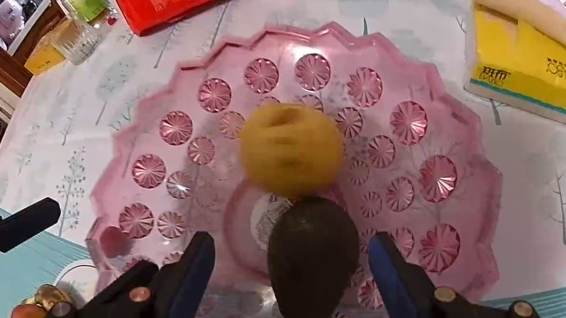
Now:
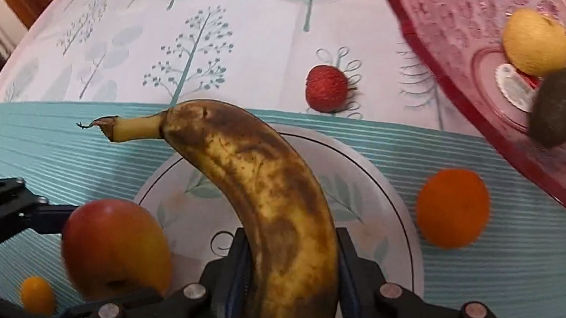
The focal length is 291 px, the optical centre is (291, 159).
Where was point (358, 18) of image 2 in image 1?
hidden
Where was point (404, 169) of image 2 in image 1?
hidden
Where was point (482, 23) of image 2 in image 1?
hidden
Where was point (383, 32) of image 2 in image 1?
hidden
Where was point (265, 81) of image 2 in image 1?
hidden
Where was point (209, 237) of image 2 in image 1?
out of view
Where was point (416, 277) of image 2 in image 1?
out of view
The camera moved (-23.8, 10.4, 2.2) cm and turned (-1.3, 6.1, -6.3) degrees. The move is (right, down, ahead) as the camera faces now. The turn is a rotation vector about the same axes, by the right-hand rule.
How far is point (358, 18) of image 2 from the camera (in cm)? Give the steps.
Same point in image 1: hidden, so can't triangulate
Depth by eye ≈ 24.4 cm
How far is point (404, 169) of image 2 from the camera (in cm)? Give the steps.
Same point in image 1: hidden, so can't triangulate
Depth by eye ≈ 18.1 cm
